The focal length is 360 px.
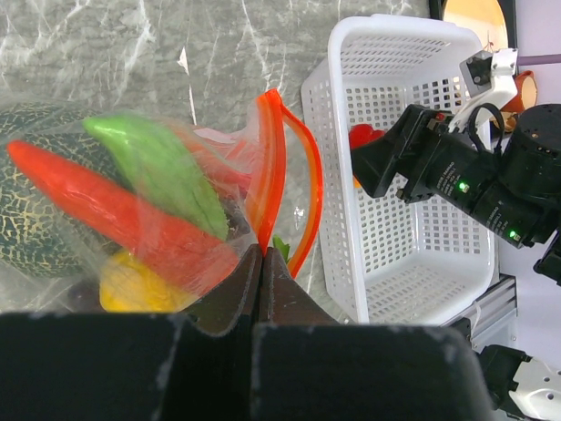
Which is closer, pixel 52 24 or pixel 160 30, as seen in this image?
pixel 52 24

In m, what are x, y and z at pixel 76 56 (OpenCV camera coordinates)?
(-0.175, -0.132, 0.304)

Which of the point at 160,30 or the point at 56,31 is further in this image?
the point at 160,30

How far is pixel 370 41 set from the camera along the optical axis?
36.9 centimetres

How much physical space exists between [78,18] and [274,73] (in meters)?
0.198

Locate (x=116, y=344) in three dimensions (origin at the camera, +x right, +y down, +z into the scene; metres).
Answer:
(-0.015, 0.012, 0.032)

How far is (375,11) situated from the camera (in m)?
0.491

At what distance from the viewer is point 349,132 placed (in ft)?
1.537

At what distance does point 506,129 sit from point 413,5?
12.24 inches

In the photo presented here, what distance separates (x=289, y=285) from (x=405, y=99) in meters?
0.498

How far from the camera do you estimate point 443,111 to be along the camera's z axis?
1.129 feet

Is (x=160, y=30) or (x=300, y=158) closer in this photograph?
(x=160, y=30)

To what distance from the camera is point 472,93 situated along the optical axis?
0.331 metres

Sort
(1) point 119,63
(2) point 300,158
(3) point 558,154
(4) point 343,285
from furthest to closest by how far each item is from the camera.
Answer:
(2) point 300,158 > (4) point 343,285 > (1) point 119,63 > (3) point 558,154

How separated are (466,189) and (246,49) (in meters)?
0.268

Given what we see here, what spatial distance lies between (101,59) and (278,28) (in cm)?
19.8

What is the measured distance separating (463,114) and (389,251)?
0.808ft

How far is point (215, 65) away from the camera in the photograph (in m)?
0.371

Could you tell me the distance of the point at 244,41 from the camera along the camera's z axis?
0.387 meters

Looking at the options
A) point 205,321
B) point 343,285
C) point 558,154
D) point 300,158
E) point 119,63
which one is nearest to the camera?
point 205,321

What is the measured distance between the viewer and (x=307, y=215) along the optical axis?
0.447 m

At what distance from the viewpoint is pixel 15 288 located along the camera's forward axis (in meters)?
0.290

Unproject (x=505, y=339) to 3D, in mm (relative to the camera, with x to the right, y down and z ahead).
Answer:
(488, 279, 761)
